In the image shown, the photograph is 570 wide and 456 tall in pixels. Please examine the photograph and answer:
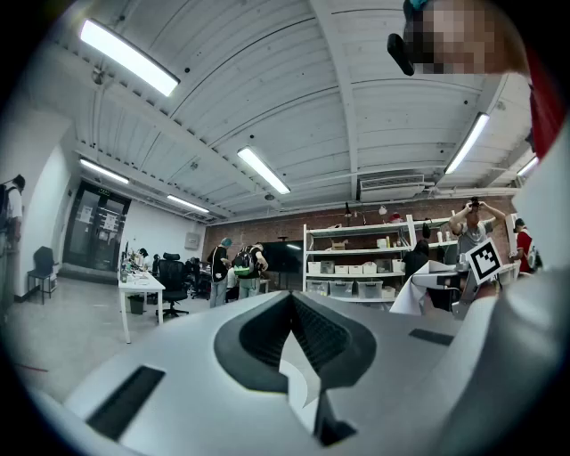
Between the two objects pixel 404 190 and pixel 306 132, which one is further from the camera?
pixel 404 190

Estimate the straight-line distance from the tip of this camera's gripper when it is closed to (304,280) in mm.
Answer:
2526

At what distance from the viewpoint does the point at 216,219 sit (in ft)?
15.354

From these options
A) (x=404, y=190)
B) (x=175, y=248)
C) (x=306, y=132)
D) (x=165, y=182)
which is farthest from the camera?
(x=175, y=248)

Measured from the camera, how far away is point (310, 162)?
2133 millimetres

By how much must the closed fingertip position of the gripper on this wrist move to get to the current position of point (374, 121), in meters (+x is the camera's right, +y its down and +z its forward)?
(1.081, -1.365, 1.131)

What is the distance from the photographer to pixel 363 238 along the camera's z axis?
2632mm

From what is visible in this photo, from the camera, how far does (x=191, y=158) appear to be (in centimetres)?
194.3

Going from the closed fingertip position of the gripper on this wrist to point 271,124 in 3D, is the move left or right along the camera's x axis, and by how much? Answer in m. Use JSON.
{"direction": "left", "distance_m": 0.205}

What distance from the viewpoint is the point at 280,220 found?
3682 mm

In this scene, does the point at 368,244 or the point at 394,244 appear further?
the point at 368,244

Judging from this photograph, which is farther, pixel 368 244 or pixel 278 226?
pixel 278 226

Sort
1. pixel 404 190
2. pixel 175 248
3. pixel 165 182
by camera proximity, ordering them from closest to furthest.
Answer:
pixel 404 190
pixel 165 182
pixel 175 248

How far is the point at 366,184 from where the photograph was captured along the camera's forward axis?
223.0cm

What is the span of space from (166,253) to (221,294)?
1.407m

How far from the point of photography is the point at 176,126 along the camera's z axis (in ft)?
4.063

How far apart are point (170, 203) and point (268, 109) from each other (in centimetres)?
386.8

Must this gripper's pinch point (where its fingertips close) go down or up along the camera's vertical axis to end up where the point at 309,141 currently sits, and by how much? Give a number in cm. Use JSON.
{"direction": "up", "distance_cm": 126.8}

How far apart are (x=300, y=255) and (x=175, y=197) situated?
3200 mm

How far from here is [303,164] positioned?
7.206 ft

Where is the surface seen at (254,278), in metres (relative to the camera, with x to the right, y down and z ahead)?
(-0.574, 0.911, 2.256)

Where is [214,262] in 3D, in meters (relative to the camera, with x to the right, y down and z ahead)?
(-1.346, 0.659, 2.282)

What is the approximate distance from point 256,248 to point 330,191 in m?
2.091

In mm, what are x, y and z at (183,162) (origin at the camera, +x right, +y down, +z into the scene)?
(-1923, -1206, 2018)

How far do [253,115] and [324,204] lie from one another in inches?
91.92

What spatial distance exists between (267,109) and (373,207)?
2.790 meters

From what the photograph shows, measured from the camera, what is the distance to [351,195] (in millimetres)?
3091
